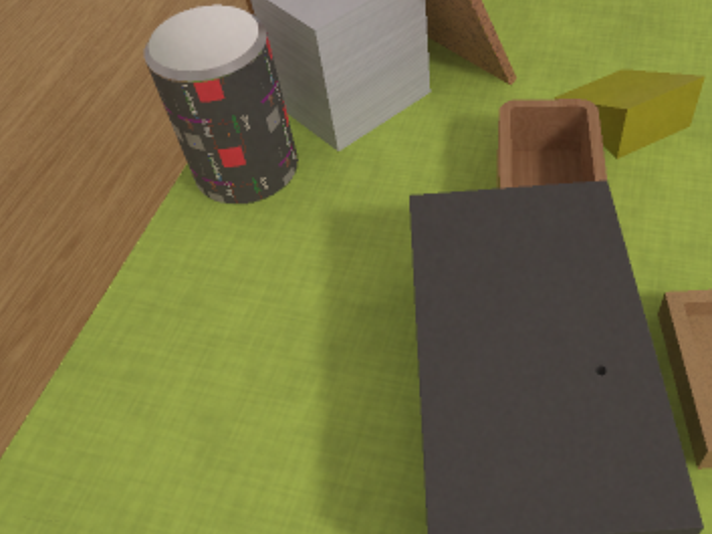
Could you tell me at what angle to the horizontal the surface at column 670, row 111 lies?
~90 degrees
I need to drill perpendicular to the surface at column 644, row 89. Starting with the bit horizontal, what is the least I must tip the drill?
~62 degrees
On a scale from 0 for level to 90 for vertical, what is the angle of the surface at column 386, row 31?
~90 degrees
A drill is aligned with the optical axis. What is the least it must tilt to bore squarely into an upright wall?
~50 degrees
